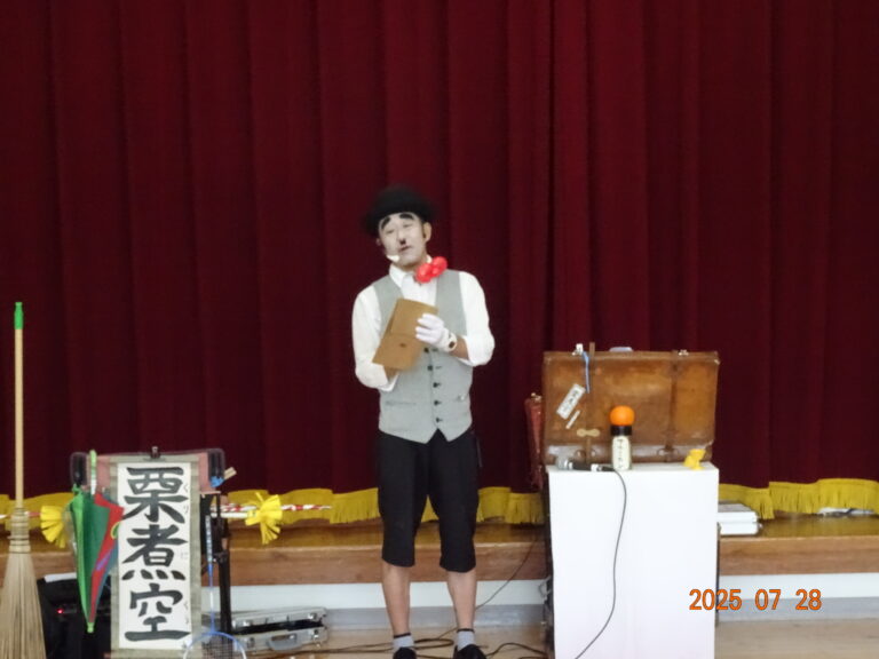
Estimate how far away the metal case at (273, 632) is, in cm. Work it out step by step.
Endpoints: (232, 633), (326, 627)
True size ≈ 36.7 cm
Size in the image = √((326 − 232)² + (633 − 627)²) = 94 px
Focal length ≈ 1980 px
Depth = focal length × true size / size in the image = 1980 × 36.7 / 94 = 773.0 cm
